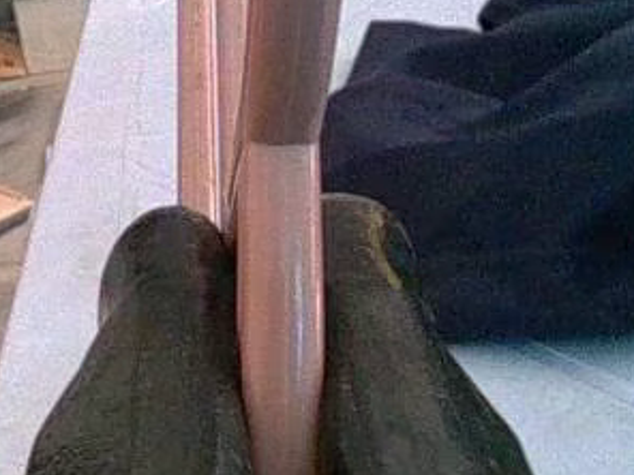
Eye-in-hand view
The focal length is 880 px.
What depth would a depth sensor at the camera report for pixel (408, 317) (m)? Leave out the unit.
0.072
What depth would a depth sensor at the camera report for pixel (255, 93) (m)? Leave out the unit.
0.071
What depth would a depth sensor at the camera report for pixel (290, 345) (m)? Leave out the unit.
0.068
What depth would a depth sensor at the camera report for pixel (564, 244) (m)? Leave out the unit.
0.250
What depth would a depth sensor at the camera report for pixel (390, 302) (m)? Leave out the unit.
0.073
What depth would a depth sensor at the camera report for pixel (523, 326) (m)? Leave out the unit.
0.234
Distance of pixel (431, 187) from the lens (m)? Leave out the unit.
0.270
